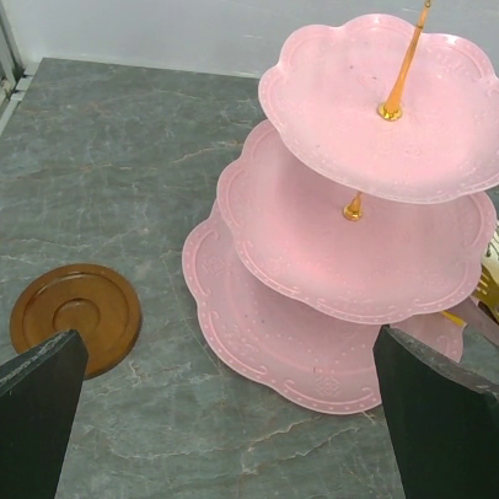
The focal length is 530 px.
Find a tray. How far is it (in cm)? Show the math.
Position in the image: (385, 268)
Edges: (217, 192), (479, 278)
Size in pixels = √((479 - 217)² + (278 - 192)²) = 276 px
Real size ≈ 19.4 cm
Distance from the camera = focal length · real size / size in pixels = 530 · 19.4 / 276 = 37.3 cm
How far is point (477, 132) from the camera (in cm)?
30.9
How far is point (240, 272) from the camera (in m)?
0.489
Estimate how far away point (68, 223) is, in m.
0.521
